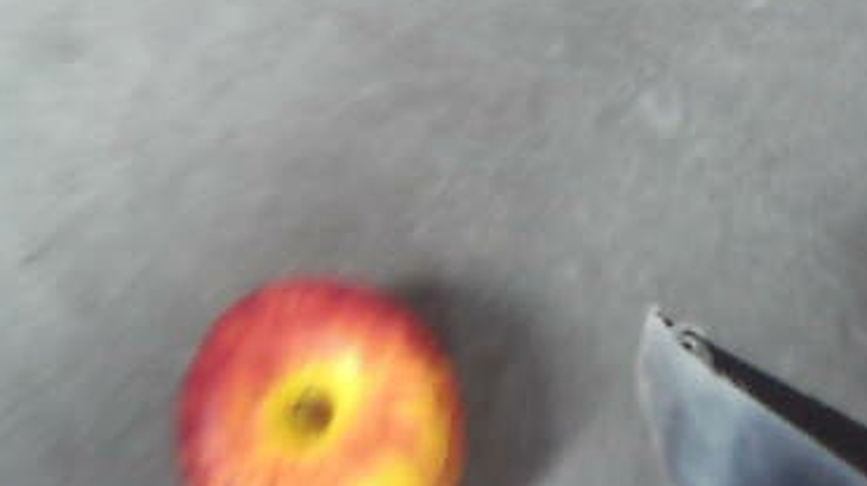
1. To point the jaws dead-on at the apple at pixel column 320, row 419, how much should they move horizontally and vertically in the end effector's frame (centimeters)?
Right 0.5 centimeters, down 7.5 centimeters.
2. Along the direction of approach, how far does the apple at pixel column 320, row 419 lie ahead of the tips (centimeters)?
Approx. 8.5 centimeters.
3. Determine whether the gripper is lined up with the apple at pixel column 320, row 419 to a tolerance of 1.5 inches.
No.
